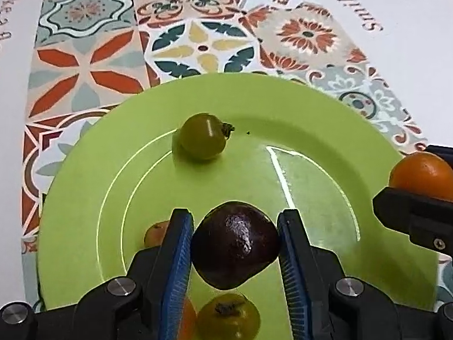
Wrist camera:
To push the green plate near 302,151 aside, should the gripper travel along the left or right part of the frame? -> Right
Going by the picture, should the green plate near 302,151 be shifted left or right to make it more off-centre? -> Right
